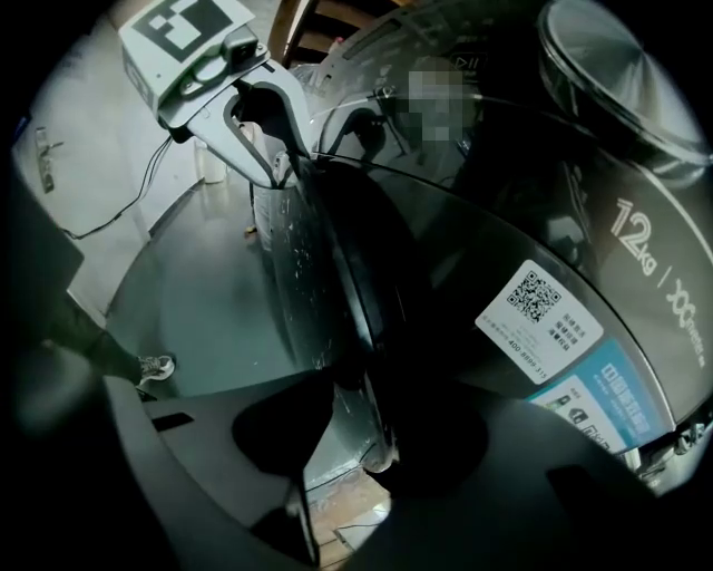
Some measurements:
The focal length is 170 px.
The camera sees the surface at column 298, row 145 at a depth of 5.3 in.
